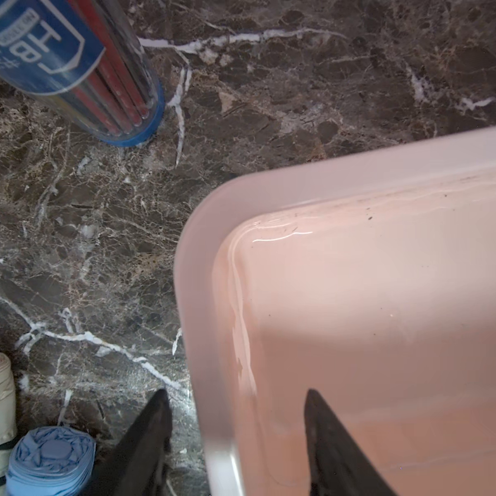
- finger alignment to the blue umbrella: Left: 139 millimetres and down: 144 millimetres.
